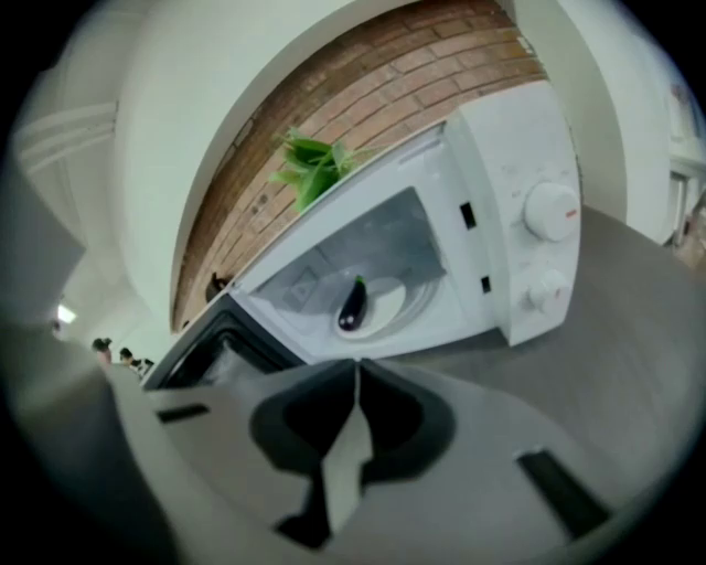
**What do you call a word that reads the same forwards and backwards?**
A palindrome

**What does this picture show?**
It shows a gripper in front of an open white microwave with an eggplant inside.

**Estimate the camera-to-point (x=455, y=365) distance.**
Around 191 millimetres

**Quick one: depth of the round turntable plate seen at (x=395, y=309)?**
Around 281 millimetres

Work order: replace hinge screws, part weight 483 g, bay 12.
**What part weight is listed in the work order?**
The listed part weight is 483 g.

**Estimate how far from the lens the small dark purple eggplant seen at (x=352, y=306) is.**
Around 312 millimetres

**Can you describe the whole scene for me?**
A white microwave stands open on a grey surface, with a dark eggplant and a white plate inside it. Green leaves show behind it against a brick wall, and a dark two-fingered gripper is in the foreground. The view is curved by a wide-angle lens, and people can be seen far off on the left.

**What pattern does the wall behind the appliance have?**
It has a pattern of reddish-brown bricks laid in rows.

